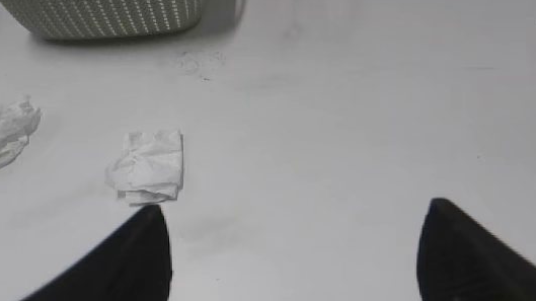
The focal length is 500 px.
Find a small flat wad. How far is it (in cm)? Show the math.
Position in the image: (148, 165)
Opposite edges: (110, 167), (182, 167)
Size in the image = 182 - 110 = 72 px
Physical size: about 5.7 cm
Distance from the camera = focal length * physical size / size in the image = 500 * 5.7 / 72 = 39.6 cm
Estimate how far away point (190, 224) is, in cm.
35.7
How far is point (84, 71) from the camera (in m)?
0.470
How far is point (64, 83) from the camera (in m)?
0.461
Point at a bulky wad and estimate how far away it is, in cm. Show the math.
Position in the image: (3, 132)
Opposite edges: (8, 105), (8, 164)
Size in the image = 164 - 105 = 59 px
Physical size: about 5.2 cm
Distance from the camera = focal length * physical size / size in the image = 500 * 5.2 / 59 = 44.1 cm
